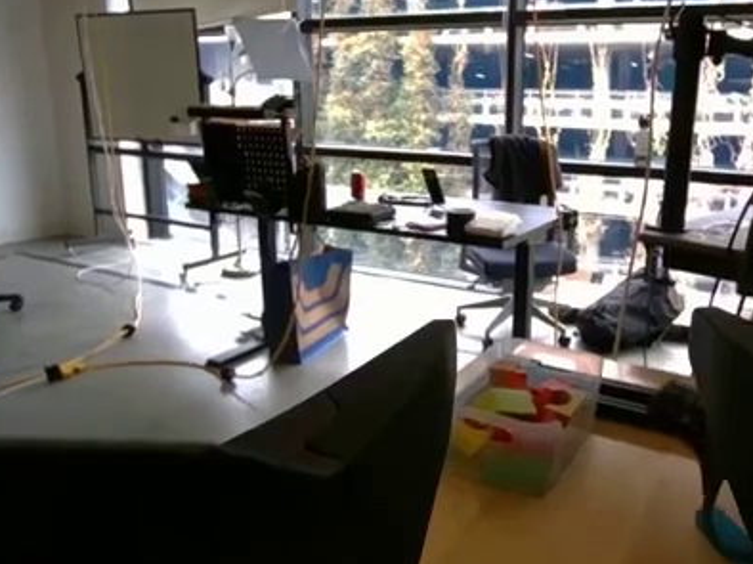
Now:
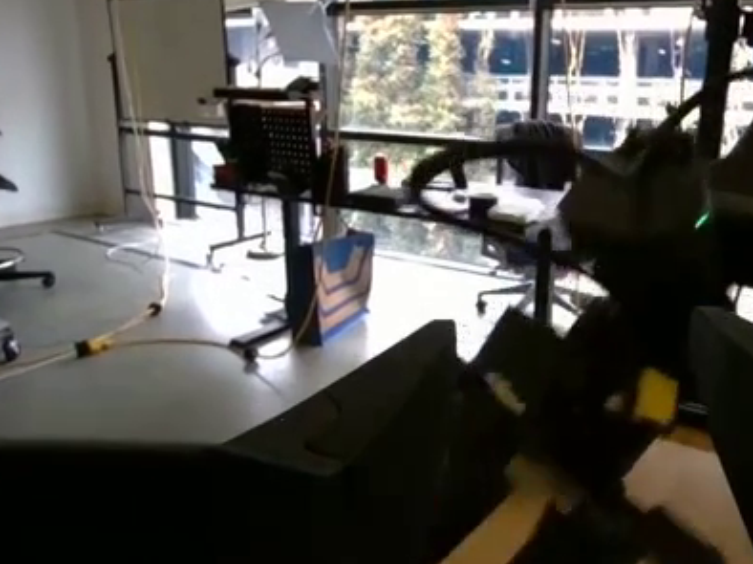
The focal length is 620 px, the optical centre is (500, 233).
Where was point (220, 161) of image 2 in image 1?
[194, 180]
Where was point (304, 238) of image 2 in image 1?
[281, 255]
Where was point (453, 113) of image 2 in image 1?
[429, 128]
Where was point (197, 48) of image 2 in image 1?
[169, 66]
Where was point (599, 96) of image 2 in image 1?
[573, 109]
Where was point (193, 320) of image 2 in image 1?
[168, 340]
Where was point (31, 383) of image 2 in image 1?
[0, 409]
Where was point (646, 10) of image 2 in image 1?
[618, 25]
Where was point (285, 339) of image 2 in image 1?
[262, 358]
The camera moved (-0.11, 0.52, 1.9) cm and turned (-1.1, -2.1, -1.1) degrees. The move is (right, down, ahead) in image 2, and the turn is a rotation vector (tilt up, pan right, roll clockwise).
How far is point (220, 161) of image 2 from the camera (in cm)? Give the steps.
Match in image 1: (194, 180)
Lens distortion: small
Corrected for the turn = (194, 180) rotated by (1.1, 2.1, 1.1) degrees = (222, 163)
Parallax in x = 222 - 220 = 2 px, too small to triangulate
Estimated depth ≈ 271.4 cm
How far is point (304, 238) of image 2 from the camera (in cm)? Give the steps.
Match in image 1: (281, 255)
Lens distortion: small
Corrected for the turn = (281, 255) rotated by (1.1, 2.1, 1.1) degrees = (306, 239)
Parallax in x = 306 - 304 = 2 px, too small to triangulate
Estimated depth ≈ 314.8 cm
